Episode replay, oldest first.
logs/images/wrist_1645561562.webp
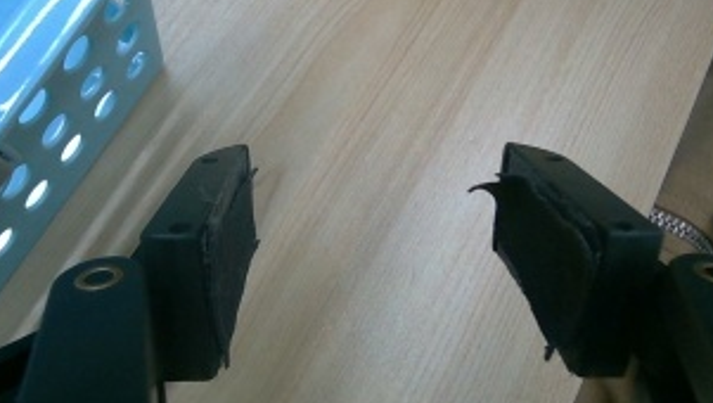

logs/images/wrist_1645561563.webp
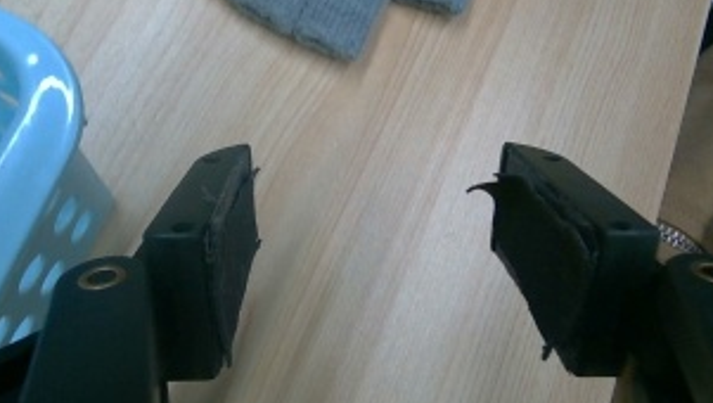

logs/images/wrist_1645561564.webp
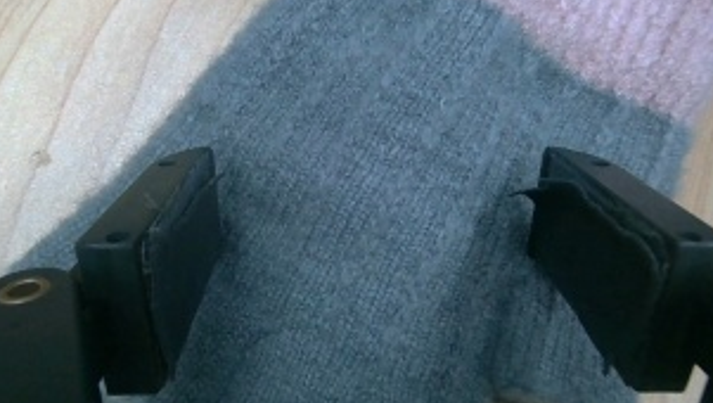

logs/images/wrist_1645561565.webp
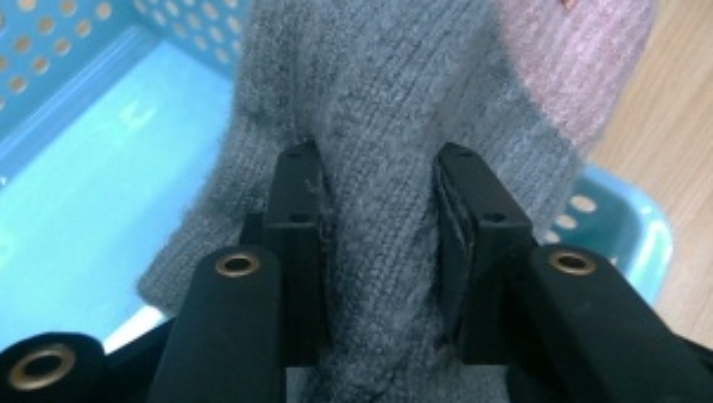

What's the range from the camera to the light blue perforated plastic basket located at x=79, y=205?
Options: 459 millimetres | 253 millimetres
253 millimetres
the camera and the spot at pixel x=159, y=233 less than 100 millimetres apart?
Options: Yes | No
No
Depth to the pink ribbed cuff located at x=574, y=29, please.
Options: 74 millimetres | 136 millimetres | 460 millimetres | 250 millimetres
136 millimetres
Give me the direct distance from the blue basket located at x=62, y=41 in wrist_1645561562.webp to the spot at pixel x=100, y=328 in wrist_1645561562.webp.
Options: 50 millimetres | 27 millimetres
50 millimetres
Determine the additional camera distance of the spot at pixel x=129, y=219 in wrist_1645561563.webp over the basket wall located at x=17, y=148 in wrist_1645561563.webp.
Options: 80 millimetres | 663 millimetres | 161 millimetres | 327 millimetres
80 millimetres
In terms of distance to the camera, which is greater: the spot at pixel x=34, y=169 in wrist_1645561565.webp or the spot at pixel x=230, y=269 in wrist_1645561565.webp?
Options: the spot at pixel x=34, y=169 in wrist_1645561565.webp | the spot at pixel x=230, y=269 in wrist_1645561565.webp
the spot at pixel x=34, y=169 in wrist_1645561565.webp
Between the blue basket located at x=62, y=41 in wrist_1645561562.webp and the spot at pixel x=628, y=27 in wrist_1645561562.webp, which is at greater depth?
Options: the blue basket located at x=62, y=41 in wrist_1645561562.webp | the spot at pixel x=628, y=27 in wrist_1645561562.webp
the spot at pixel x=628, y=27 in wrist_1645561562.webp
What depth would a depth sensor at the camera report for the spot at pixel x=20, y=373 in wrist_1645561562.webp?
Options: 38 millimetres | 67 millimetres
67 millimetres
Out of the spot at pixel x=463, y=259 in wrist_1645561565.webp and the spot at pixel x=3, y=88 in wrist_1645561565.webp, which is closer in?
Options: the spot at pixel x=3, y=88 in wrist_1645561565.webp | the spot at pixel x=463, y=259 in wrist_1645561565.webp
the spot at pixel x=463, y=259 in wrist_1645561565.webp
